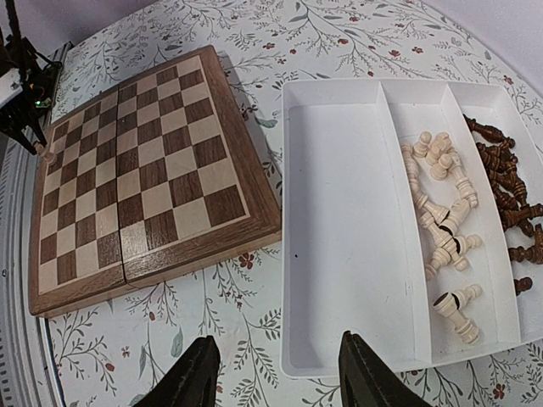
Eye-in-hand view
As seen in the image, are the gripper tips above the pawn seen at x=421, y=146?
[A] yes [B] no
B
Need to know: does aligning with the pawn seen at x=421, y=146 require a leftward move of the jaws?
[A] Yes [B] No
B
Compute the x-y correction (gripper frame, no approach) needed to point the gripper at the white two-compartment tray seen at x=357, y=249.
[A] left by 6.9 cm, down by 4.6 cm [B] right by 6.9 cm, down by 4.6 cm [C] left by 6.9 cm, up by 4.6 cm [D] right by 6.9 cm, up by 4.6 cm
B
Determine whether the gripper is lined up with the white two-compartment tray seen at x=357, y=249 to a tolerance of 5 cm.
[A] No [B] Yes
A
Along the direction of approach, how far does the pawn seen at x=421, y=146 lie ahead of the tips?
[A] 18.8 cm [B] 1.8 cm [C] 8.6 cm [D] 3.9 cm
A
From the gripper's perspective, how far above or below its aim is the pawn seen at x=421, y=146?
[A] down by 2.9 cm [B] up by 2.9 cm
B
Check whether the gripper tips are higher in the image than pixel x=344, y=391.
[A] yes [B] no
A
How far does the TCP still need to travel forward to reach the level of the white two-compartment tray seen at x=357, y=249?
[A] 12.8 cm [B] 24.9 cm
A
